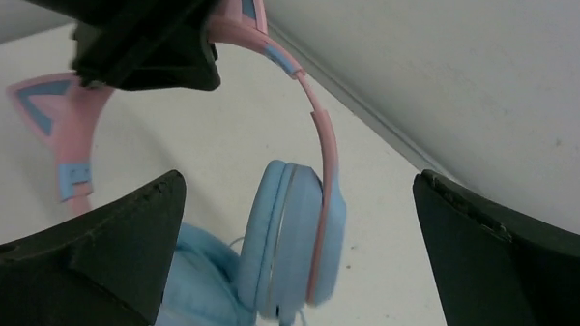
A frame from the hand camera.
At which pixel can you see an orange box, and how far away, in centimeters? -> No orange box in view
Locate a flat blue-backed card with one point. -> No flat blue-backed card visible
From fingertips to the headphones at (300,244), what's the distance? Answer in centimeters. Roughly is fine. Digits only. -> 7
